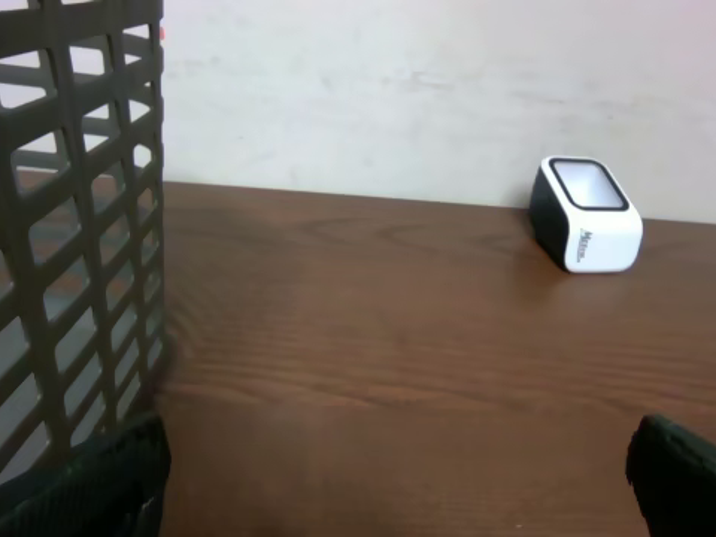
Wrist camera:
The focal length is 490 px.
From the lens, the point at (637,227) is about 18.3 inches away.
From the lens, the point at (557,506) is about 10.4 inches away.
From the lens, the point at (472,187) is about 23.7 inches away.
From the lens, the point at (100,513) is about 3.2 inches away.
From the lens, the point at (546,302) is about 17.2 inches away.
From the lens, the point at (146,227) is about 9.8 inches away.
